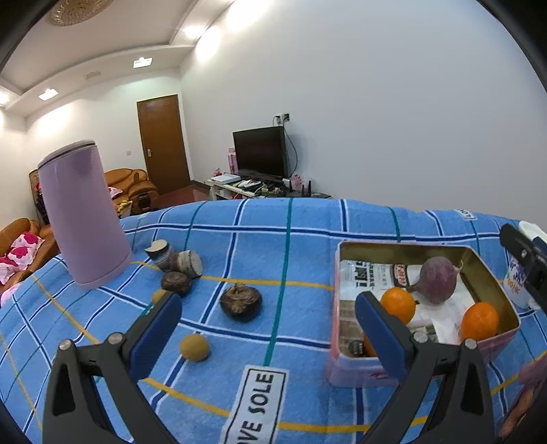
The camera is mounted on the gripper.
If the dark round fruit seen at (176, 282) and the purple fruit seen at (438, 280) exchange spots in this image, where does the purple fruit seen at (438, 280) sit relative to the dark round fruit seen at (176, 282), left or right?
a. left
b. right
a
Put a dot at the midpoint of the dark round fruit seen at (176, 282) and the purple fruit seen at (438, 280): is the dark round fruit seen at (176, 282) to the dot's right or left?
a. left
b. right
a
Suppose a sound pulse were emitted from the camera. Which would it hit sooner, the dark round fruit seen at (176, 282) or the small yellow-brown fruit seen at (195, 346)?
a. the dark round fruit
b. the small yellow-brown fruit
b
